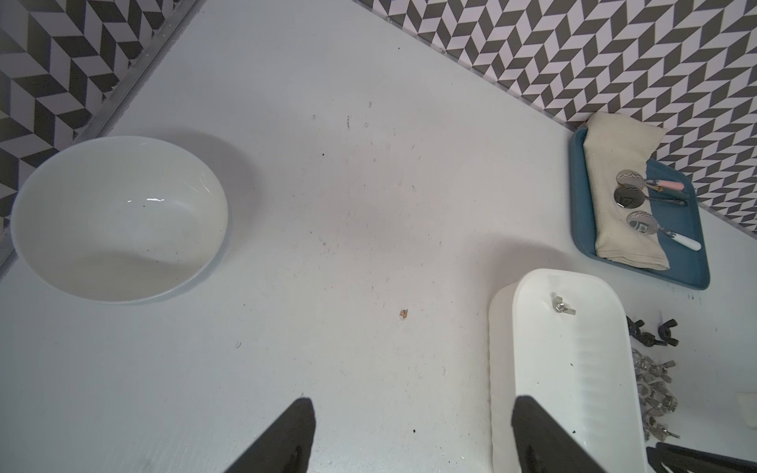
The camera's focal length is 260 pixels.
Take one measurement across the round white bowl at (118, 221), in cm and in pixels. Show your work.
Real size ≈ 12.9 cm
Opposite edges: (119, 136), (119, 304)
Apparent size = 304 - 136 = 168 px
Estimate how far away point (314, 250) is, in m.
0.297
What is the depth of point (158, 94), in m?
0.293
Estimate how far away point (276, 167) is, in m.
0.308
